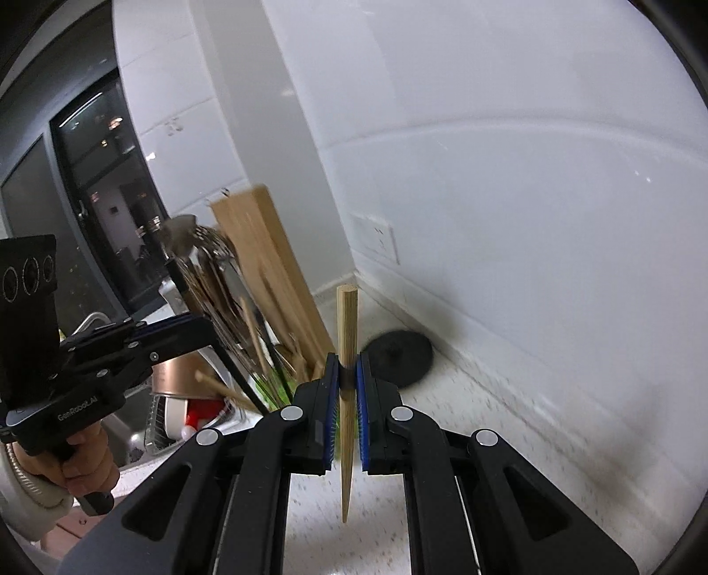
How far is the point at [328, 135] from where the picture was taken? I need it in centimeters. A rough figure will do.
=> About 54 cm.
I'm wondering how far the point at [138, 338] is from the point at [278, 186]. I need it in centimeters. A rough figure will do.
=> About 62 cm.
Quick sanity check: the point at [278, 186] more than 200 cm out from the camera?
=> No.
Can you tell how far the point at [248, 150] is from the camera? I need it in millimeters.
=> About 577 mm.
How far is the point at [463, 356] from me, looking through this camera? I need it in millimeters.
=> About 469 mm.
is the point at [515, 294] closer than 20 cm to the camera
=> No.
